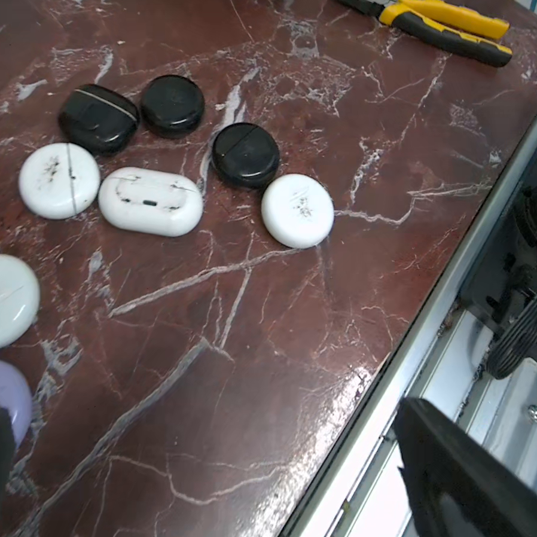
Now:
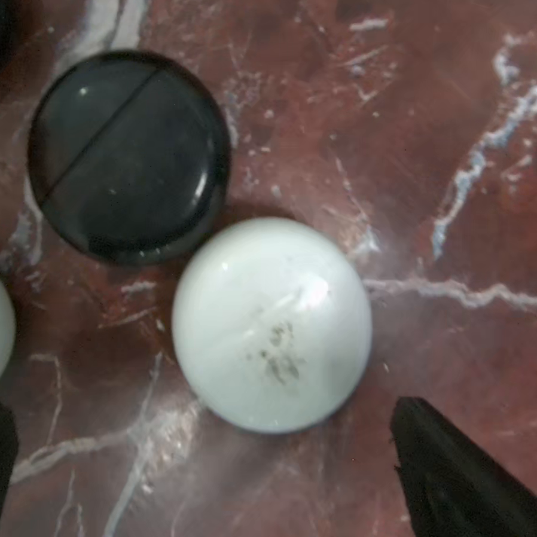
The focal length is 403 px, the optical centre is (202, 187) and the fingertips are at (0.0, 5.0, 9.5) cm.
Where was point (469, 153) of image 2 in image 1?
[357, 170]
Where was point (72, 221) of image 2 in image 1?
[231, 166]
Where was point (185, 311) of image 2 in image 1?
[268, 197]
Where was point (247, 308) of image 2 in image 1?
[291, 193]
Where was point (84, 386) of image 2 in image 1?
[222, 244]
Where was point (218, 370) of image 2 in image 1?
[282, 212]
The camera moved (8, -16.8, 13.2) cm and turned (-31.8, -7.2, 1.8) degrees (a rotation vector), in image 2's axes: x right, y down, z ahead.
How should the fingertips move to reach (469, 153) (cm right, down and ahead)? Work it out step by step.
Match in image 1: (357, 170)
Lens distortion: small
Corrected for the turn = (357, 170) rotated by (31.8, 7.2, -1.8) degrees = (458, -106)
Disparity in y = -106 - 153 = -259 px
Pixels from centre = -106 - 187 = -293 px
Depth = (focal length × move down - pixels from centre × move ahead) / disparity = (403 × (-16.8) - (-293) × 13.2) / (-259) = (-6770.4 - (-3867.6)) / (-259) = -2902.8 / (-259) = 11.2 cm
Right of the camera = (x - centre x) × depth / focal length = (469 - 202) × 11.2 / 403 = 7.4 cm
Down from the camera = (y - centre y) × depth / focal length = (153 - 187) × 11.2 / 403 = -0.9 cm
From the fingertips = (right, down, depth) - fingertips = (7.4, -0.9, 11.2) - (0.0, 5.0, 9.5) = (7.4, -5.9, 1.7) cm
Between the fingers? no
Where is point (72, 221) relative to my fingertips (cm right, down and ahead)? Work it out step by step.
Match in image 1: (231, 166)
Lens distortion: small
Corrected for the turn = (231, 166) rotated by (31.8, 7.2, -1.8) degrees = (291, -99)
Disparity in y = -99 - 221 = -320 px
Pixels from centre = -99 - 187 = -286 px
Depth = (focal length × move down - pixels from centre × move ahead) / disparity = (403 × (-16.8) - (-286) × 13.2) / (-320) = (-6770.4 - (-3775.2)) / (-320) = -2995.2 / (-320) = 9.4 cm
Right of the camera = (x - centre x) × depth / focal length = (72 - 202) × 9.4 / 403 = -3.0 cm
Down from the camera = (y - centre y) × depth / focal length = (221 - 187) × 9.4 / 403 = 0.8 cm
From the fingertips = (right, down, depth) - fingertips = (-3.0, 0.8, 9.4) - (0.0, 5.0, 9.5) = (-3.0, -4.2, -0.1) cm
Between the fingers? no
